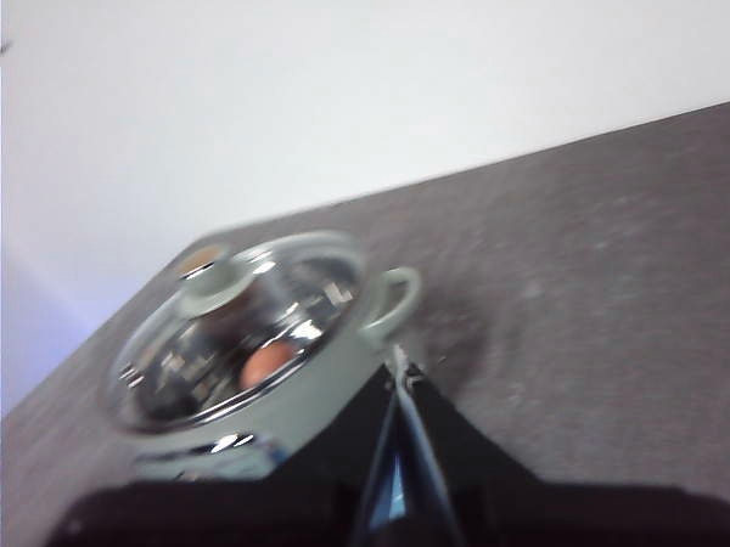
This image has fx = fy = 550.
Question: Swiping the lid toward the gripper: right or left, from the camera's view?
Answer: right

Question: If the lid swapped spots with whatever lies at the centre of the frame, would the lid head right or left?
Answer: right

